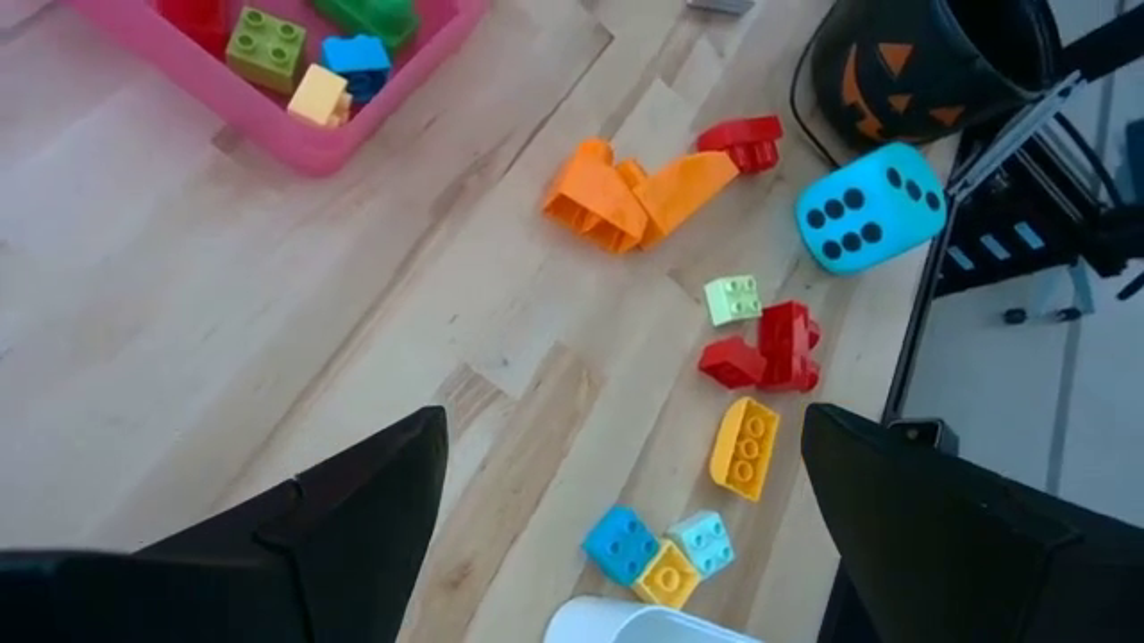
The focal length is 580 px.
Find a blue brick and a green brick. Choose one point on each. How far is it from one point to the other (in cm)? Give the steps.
Blue brick: pixel (621, 545), depth: about 33.3 cm
Green brick: pixel (269, 38), depth: about 30.8 cm
Offset in the image plane: about 34.0 cm
Depth offset = 33.3 - 30.8 = 2.5 cm
Straight-line distance = sqrt(offset in the image plane^2 + depth offset^2) = sqrt(34.0^2 + 2.5^2) = 34.1 cm
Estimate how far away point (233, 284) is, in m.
0.29
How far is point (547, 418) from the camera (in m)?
0.35
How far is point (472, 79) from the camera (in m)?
0.38
